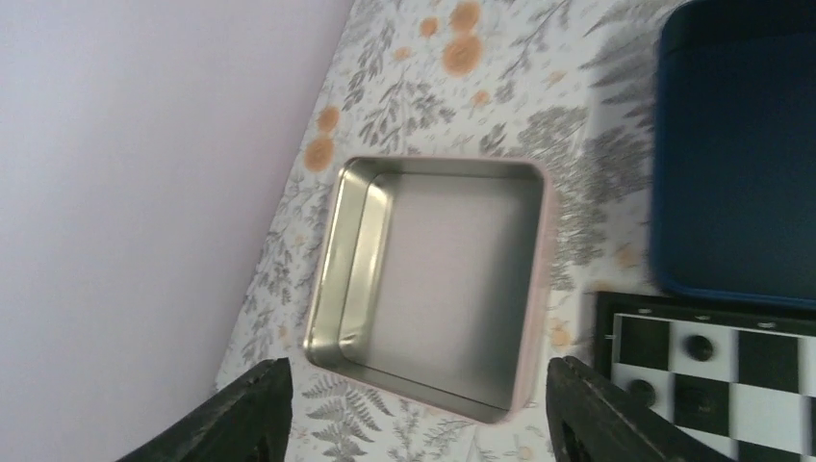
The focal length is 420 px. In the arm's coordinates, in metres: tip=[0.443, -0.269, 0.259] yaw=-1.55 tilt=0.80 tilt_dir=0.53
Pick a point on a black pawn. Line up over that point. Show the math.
Black pawn: at (644, 389)
Where the gripper would land: (568, 345)
Gap right in the image ~ 0.045 m
Gap up in the image ~ -0.026 m
Image right, in the arm's axes = (cos(yaw), sin(yaw)) = (cos(-1.55), sin(-1.55)) = (0.021, -1.000)
Image up, in the arm's axes = (-sin(yaw), cos(yaw)) = (1.000, 0.021)
Move = gap right * image right + gap up * image up = 0.045 * (0.021, -1.000) + (-0.026) * (1.000, 0.021) = (-0.025, -0.046) m
Goal = tip + move = (0.443, -0.269) + (-0.025, -0.046) = (0.418, -0.315) m
Length of the move = sqrt((-0.025)**2 + (-0.046)**2) = 0.052 m
Lined up before moving (within 0.02 m)? 0.052 >= 0.02, so no
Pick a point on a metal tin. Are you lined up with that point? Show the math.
Metal tin: at (432, 281)
Where the gripper would land: (568, 345)
Gap right in the image ~ -0.111 m
Gap up in the image ~ 0.055 m
Image right, in the arm's axes = (cos(yaw), sin(yaw)) = (cos(-1.55), sin(-1.55)) = (0.021, -1.000)
Image up, in the arm's axes = (-sin(yaw), cos(yaw)) = (1.000, 0.021)
Move = gap right * image right + gap up * image up = -0.111 * (0.021, -1.000) + 0.055 * (1.000, 0.021) = (0.053, 0.112) m
Goal = tip + move = (0.443, -0.269) + (0.053, 0.112) = (0.496, -0.157) m
Length of the move = sqrt(0.053**2 + 0.112**2) = 0.124 m
Lined up (within 0.02 m)? 0.124 >= 0.02, so no
